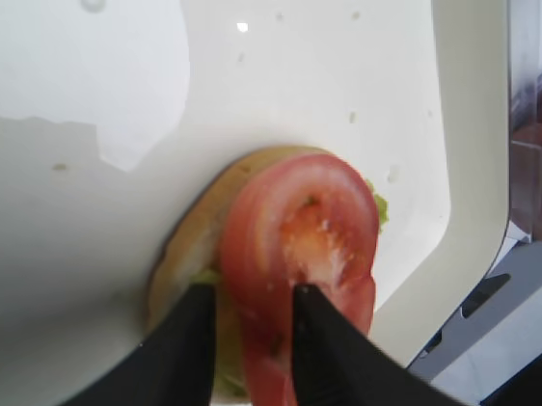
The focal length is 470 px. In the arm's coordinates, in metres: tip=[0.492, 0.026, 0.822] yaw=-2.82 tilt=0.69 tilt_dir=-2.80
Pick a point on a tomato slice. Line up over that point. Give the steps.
Tomato slice: pixel (303, 222)
Going straight down, the gripper lands at: (253, 316)
Offset right in the picture ≈ 0.020 m
Offset up in the picture ≈ 0.020 m
Picture right, in the arm's axes = (cos(yaw), sin(yaw)) = (cos(-2.82), sin(-2.82)) = (-0.949, -0.316)
Picture up, in the arm's axes = (-sin(yaw), cos(yaw)) = (0.316, -0.949)
Move = offset right × picture right + offset up × picture up = 0.020 × (-0.949, -0.316) + 0.020 × (0.316, -0.949) = (-0.013, -0.025) m
New position = tip + move = (0.492, 0.026) + (-0.013, -0.025) = (0.479, 0.001) m
Length of the move = √((-0.013)² + (-0.025)²) = 0.028 m
Lined up before the move (within 0.02 m)? 0.028 ≥ 0.02, so no
